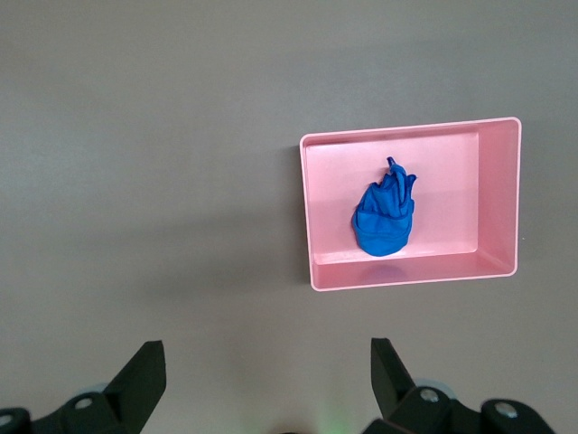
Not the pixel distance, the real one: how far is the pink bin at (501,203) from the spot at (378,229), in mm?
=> Looks like 195 mm.
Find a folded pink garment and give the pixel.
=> There isn't a folded pink garment in this view.
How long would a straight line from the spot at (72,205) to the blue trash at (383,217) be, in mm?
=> Approximately 553 mm.
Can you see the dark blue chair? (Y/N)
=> N
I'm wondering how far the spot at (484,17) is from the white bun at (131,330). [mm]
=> This photo doesn't show any white bun.
